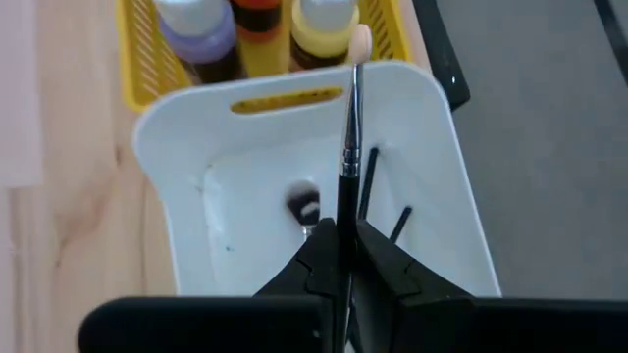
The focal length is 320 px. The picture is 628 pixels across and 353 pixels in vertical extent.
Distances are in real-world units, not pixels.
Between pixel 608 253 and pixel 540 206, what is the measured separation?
0.297m

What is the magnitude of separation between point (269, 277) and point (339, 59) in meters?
0.135

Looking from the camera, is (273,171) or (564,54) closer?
(273,171)

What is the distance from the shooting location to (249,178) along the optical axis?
0.687 feet

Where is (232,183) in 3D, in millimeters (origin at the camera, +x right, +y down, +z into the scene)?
(-54, 4, 208)

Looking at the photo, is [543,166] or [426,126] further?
[543,166]

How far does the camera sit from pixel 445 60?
63.1 cm

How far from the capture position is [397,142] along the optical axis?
7.83 inches

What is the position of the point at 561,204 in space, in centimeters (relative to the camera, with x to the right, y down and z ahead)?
(91.2, 9.9, 116.1)

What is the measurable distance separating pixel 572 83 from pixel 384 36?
150.0cm

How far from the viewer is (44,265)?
0.192 meters

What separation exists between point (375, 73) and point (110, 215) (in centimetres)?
18.2

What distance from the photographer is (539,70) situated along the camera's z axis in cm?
126.9

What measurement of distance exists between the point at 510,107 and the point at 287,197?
1.306m

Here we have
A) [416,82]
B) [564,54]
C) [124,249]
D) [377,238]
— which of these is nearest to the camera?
[377,238]

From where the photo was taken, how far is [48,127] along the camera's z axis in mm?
208

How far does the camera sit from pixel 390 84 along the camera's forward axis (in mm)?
162

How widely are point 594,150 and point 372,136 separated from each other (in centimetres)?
145.8

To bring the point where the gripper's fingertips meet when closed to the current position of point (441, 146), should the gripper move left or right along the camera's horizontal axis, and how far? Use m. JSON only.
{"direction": "right", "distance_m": 0.051}

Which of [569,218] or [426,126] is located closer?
[426,126]

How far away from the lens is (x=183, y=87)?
211 mm

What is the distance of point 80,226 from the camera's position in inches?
7.80

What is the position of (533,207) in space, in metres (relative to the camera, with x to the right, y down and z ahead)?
(0.795, 0.108, 1.146)

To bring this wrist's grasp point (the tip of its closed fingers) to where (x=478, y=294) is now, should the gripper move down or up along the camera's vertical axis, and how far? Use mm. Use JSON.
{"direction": "down", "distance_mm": 34}

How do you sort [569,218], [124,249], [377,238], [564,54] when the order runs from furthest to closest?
[564,54]
[569,218]
[124,249]
[377,238]

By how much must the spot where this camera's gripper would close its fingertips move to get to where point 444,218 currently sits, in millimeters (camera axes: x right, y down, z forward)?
(56, 2, 51)

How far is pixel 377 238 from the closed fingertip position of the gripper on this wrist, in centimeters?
2.3
